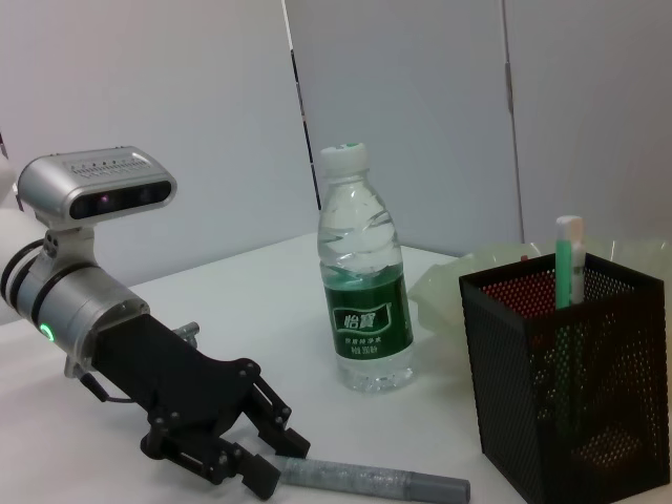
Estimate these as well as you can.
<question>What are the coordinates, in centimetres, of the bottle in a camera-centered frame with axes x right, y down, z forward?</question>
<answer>(1.1, -0.5, 44.0)</answer>
